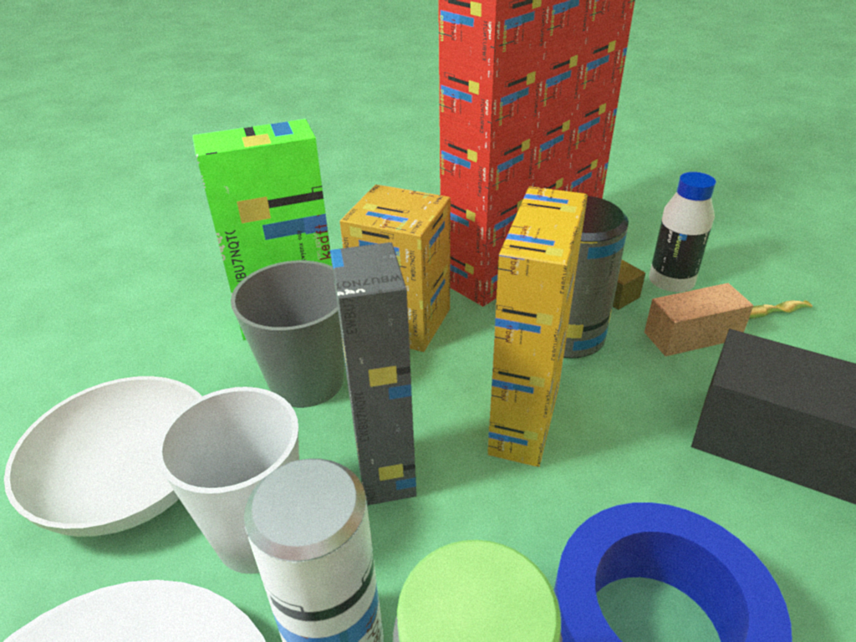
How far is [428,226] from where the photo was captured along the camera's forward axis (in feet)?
1.648

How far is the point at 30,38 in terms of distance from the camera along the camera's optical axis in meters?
1.333

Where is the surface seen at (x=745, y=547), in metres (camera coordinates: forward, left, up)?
(0.360, -0.174, -0.124)

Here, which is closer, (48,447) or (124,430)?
(48,447)

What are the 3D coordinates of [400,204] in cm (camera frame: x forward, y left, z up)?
(52.8, 2.2, 9.4)

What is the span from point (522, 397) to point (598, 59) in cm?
31.7

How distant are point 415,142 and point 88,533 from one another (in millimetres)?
657

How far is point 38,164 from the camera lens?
2.858 feet

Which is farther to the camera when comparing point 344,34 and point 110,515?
point 344,34

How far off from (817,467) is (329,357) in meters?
0.341

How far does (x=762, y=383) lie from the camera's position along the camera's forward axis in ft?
1.429

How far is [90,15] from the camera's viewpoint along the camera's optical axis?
57.86 inches

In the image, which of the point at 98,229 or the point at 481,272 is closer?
the point at 481,272

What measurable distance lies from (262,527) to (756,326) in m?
0.480

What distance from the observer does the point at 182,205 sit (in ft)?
2.546

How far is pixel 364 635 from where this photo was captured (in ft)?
1.078

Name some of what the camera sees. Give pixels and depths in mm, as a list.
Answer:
- cup [296, 350]: 466 mm

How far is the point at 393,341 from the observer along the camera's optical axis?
35.8 cm
